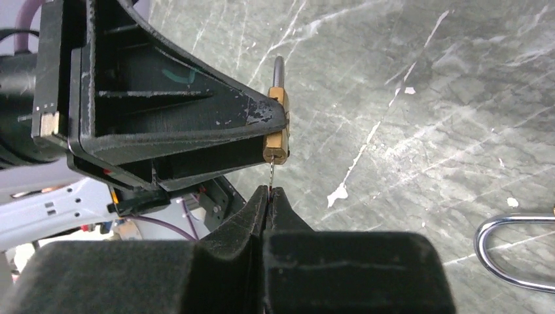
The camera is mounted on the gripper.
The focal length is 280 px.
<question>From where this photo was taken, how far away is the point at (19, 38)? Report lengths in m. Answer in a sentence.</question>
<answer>The point at (19, 38) lies at roughly 0.164 m from the camera.</answer>
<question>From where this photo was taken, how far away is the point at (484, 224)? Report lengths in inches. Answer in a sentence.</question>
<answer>The depth of the point at (484, 224) is 8.2 in.</answer>
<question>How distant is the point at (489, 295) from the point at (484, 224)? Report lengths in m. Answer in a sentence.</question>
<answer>The actual distance between the point at (484, 224) and the point at (489, 295) is close to 0.065 m.</answer>
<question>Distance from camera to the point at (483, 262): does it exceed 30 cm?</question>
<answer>no</answer>
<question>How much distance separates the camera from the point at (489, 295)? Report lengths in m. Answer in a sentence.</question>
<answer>The point at (489, 295) has a depth from the camera of 0.226 m.</answer>
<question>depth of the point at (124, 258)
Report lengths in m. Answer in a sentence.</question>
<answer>The point at (124, 258) lies at roughly 0.033 m from the camera.</answer>
